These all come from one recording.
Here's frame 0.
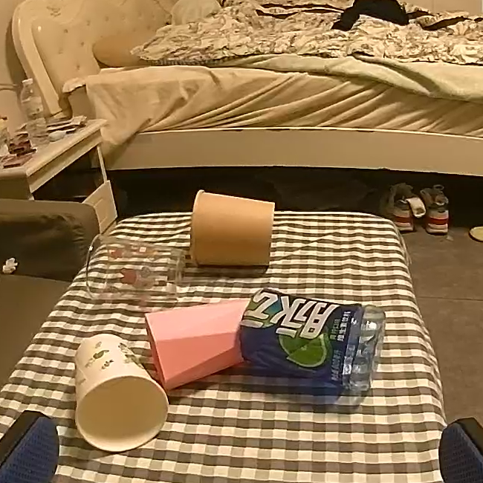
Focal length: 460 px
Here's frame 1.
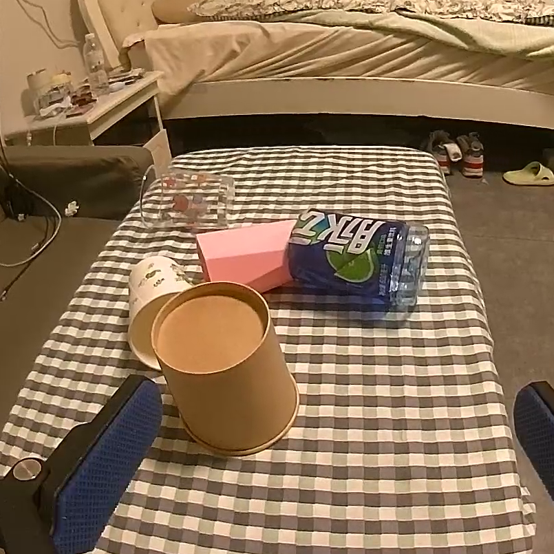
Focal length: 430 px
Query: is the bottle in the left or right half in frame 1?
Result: right
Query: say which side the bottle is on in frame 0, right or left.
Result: left
